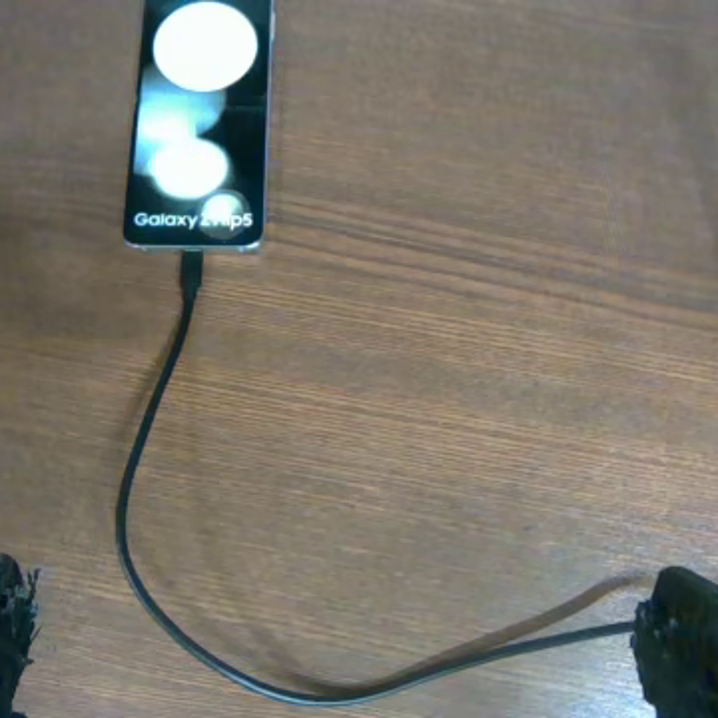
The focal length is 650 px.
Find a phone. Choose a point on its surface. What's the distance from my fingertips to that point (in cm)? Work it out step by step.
Where the fingertips would meet: pixel (340, 595), depth ≈ 9.5 cm
Phone: pixel (198, 146), depth ≈ 34.0 cm
Ahead = object depth - fingertip depth = 34.0 - 9.5 = 24.5 cm
Right of the fingertips ≈ -7.5 cm
Down from the fingertips ≈ -14.6 cm
Distance = sqrt(ahead^2 + right^2 + down^2) = sqrt(24.5^2 + (-7.5)^2 + (-14.6)^2) = 29.5 cm
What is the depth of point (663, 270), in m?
0.334
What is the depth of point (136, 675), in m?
0.282
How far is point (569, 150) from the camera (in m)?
0.351
